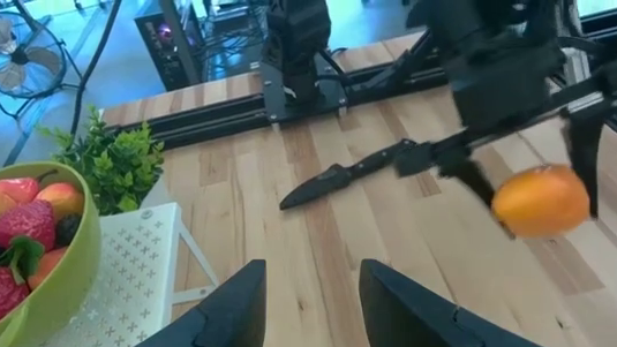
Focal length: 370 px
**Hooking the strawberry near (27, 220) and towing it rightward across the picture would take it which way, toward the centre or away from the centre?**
toward the centre

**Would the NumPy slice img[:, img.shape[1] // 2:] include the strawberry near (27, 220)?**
no

